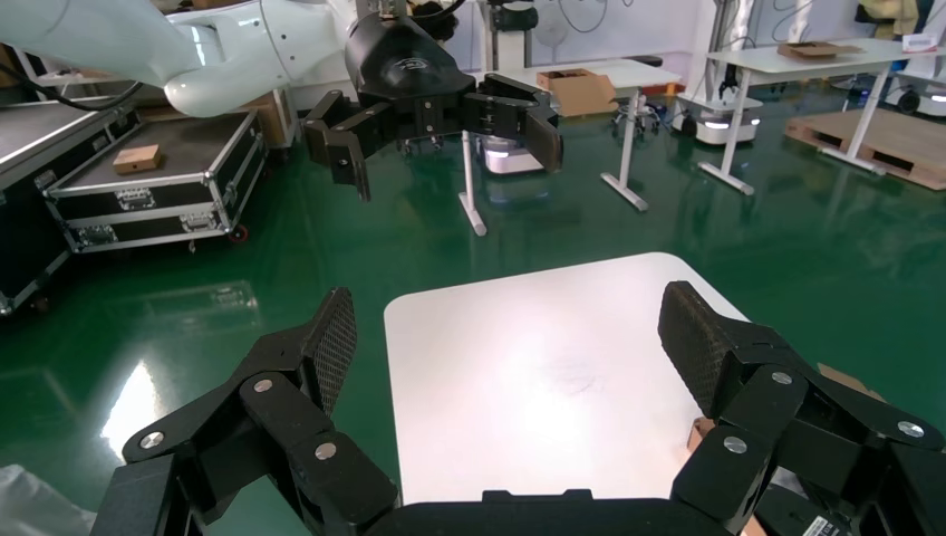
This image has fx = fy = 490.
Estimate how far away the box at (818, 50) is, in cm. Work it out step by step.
True span ≈ 45.4 cm
Opposite edges: (778, 50), (862, 50)
Span in the image = 862 − 778 = 84 px
Distance from the camera = focal length × true span / span in the image = 490 × 45.4 / 84 = 264.8 cm
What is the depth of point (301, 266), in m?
2.45
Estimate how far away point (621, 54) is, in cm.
369.1
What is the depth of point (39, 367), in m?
1.86
